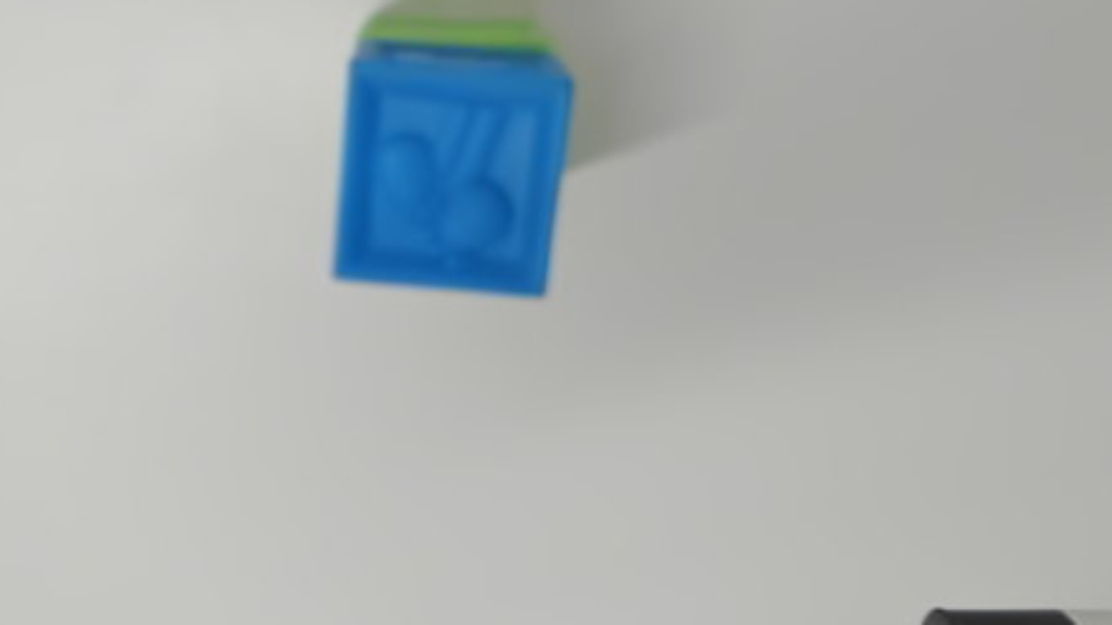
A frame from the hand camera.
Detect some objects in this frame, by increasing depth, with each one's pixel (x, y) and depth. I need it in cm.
- blue toy block: [455, 158]; 31.0 cm
- green toy block: [501, 34]; 37.1 cm

